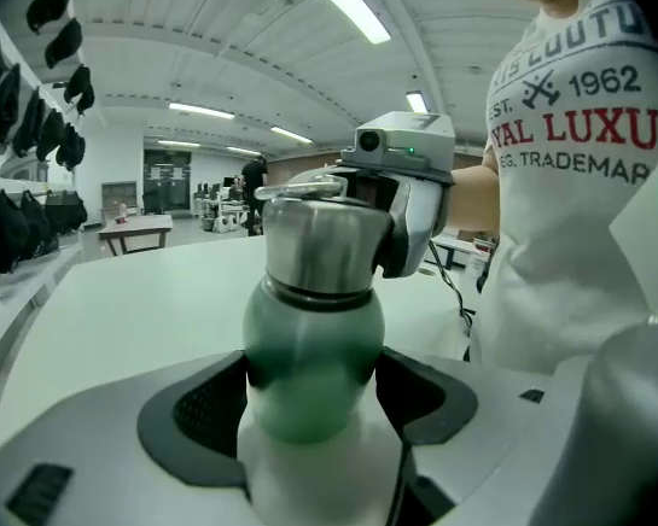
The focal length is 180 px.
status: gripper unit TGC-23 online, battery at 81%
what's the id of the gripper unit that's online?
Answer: the gripper unit's id is TGC-23.
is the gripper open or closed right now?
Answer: it looks partly open, with its jaws on either side of the bottle.
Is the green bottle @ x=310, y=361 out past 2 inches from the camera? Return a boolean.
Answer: True
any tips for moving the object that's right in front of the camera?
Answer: keep it upright and grip it firmly
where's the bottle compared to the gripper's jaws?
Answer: between the two jaws
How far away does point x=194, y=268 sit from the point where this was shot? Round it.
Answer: About 12 inches.
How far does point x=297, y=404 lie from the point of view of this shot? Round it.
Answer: Depth: 3 inches.
